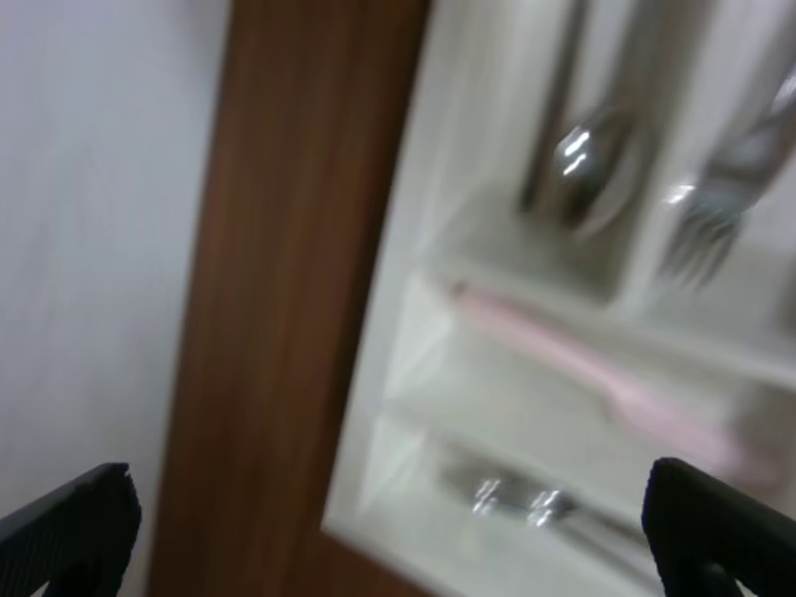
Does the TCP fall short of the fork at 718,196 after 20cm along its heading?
No.
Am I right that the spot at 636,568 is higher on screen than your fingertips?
No.
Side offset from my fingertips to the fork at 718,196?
Right: 148mm.
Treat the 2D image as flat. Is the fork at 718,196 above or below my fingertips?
Above.
